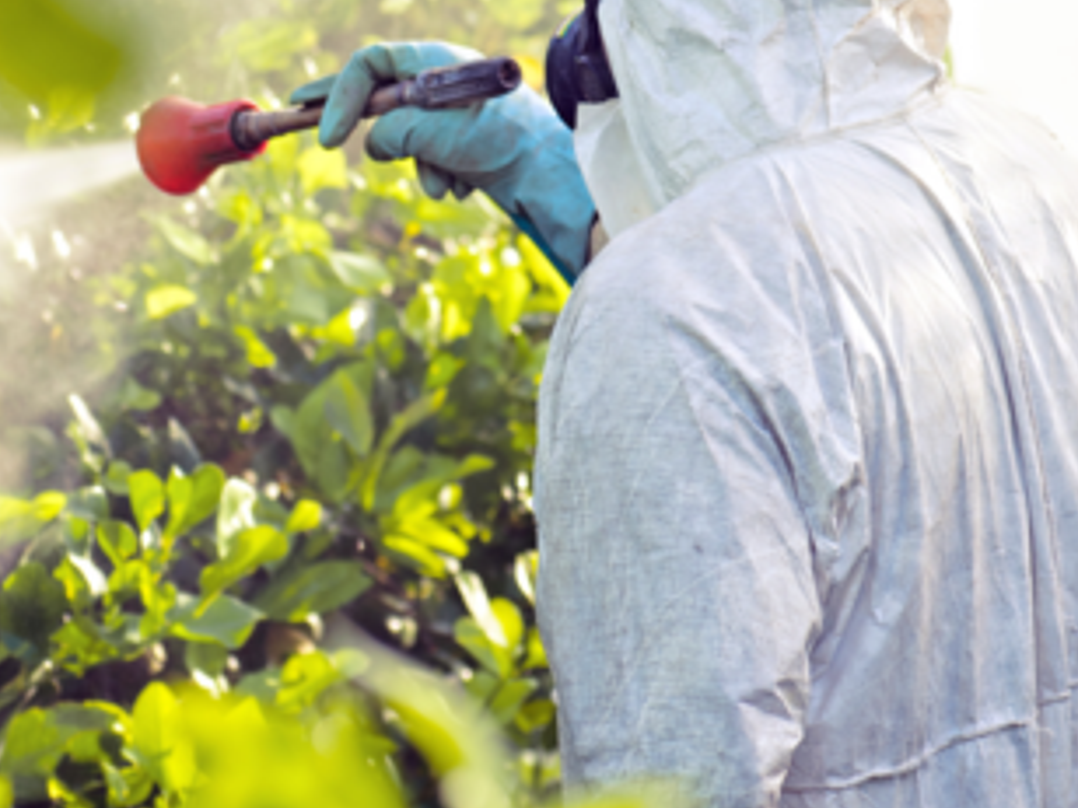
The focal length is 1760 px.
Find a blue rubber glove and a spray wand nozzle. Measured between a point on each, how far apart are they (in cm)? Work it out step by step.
Blue rubber glove: at (467, 145), depth ≈ 134.4 cm
Spray wand nozzle: at (253, 127), depth ≈ 126.5 cm
Difference in the image plane ≈ 15.8 cm
Depth difference = 134.4 − 126.5 = 7.9 cm
Total distance = √(difference in the image plane² + depth difference²) = √(15.8² + 7.9²) = 17.7 cm
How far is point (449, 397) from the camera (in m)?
1.361
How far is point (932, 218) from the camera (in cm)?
97.5
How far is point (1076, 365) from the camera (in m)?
0.988
